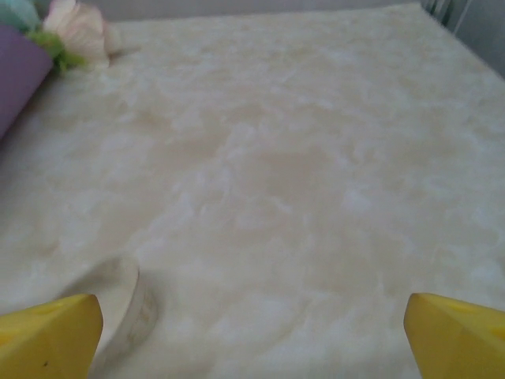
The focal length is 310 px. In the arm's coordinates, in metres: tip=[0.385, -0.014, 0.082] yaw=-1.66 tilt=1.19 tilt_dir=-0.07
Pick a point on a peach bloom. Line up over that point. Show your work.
Peach bloom: at (75, 28)
Spot straight below the gripper: (259, 367)
Offset right in the image ≈ -0.178 m
Offset up in the image ≈ 0.291 m
Image right, in the arm's axes = (cos(yaw), sin(yaw)) = (cos(-1.66), sin(-1.66)) = (-0.089, -0.996)
Image up, in the arm's axes = (-sin(yaw), cos(yaw)) = (0.996, -0.089)
Move = offset right × image right + offset up × image up = -0.178 × (-0.089, -0.996) + 0.291 × (0.996, -0.089) = (0.306, 0.151) m
Target = tip + move = (0.385, -0.014) + (0.306, 0.151) = (0.691, 0.137) m
Length of the move = √(0.306² + 0.151²) = 0.341 m
Lined up before the move (within 0.02 m)? 0.341 ≥ 0.02, so no
